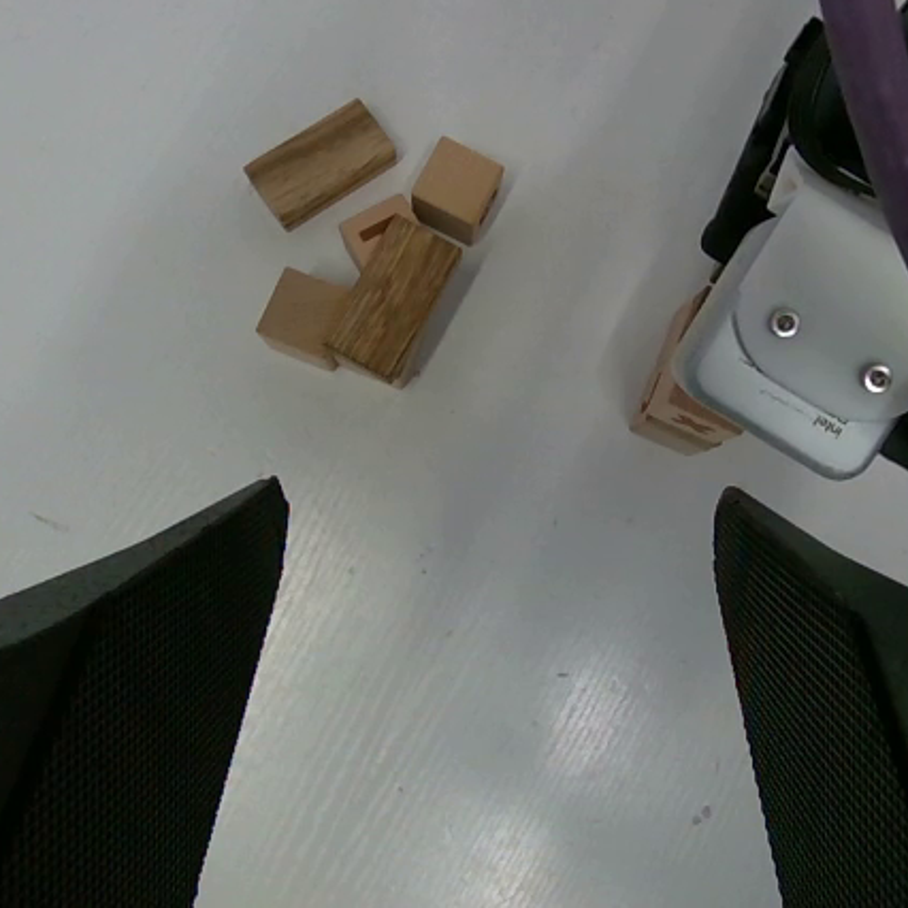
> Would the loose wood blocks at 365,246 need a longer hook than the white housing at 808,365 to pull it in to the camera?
yes
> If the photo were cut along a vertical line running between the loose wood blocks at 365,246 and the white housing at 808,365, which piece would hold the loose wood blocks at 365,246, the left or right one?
left
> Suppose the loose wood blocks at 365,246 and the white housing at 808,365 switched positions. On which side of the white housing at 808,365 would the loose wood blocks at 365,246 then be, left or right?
right
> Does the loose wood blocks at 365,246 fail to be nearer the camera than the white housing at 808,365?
yes
